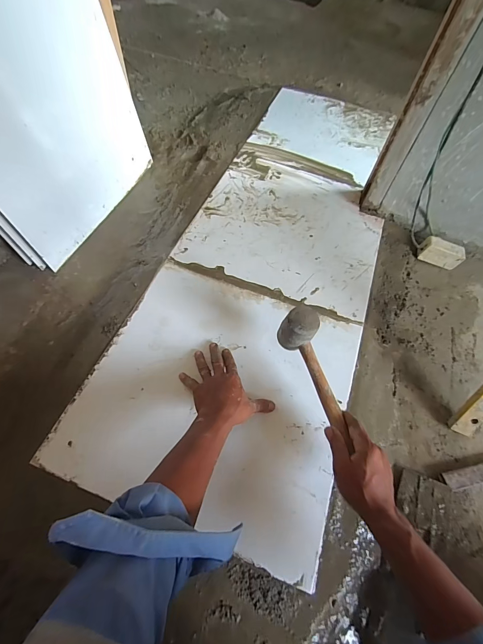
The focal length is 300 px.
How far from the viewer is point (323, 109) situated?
3.698 ft

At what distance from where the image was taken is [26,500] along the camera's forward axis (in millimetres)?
481

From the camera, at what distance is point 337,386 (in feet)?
2.031

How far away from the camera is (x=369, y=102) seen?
48.51 inches

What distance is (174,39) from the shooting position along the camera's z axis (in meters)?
1.413

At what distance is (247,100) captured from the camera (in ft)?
3.723

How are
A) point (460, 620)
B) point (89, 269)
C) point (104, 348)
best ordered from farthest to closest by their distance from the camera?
point (89, 269) → point (104, 348) → point (460, 620)

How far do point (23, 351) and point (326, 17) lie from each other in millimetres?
2234

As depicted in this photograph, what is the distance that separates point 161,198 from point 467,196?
2.653 feet

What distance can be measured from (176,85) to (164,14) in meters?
0.675

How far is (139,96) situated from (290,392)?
1247 mm

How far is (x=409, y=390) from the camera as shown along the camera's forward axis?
656 millimetres

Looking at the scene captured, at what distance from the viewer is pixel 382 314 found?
2.354ft

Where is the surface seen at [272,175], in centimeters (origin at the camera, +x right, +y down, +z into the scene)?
(9.7, -44.8, 92.4)

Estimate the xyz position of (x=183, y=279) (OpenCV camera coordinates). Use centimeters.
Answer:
(-13.8, -10.0, 71.4)

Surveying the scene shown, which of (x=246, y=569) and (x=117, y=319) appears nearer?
(x=246, y=569)

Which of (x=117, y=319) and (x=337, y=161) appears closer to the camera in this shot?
(x=117, y=319)

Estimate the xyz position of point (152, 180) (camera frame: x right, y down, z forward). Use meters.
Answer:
(-0.278, -0.444, 0.944)

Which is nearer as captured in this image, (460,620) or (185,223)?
(460,620)

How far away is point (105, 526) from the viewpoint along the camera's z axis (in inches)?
9.86

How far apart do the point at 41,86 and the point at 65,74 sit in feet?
0.239

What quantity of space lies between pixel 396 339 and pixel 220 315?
42.1 cm

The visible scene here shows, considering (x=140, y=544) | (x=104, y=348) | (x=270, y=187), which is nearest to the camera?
(x=140, y=544)
